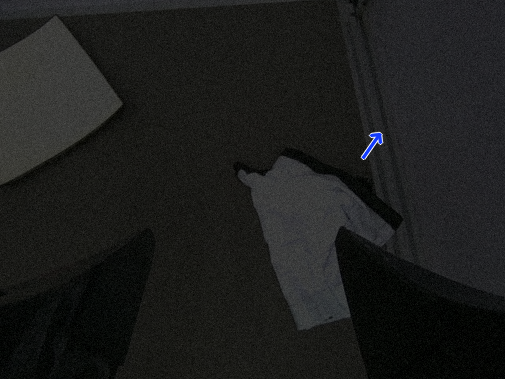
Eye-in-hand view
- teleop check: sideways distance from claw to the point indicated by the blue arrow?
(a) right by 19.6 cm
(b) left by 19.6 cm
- a
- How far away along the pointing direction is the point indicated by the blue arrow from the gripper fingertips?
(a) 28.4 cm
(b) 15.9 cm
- a
